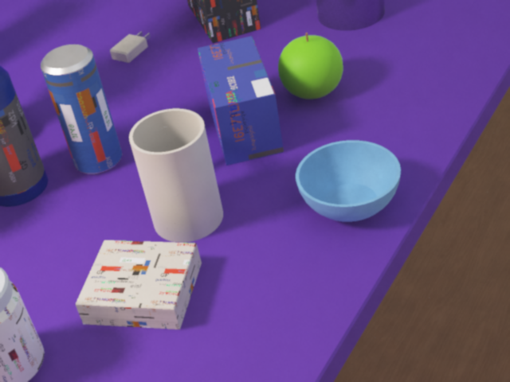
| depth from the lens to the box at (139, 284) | 77.1 centimetres. |
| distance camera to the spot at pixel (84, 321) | 77.8 centimetres. |
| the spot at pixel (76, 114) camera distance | 89.3 centimetres. |
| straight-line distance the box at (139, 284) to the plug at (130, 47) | 43.7 centimetres. |
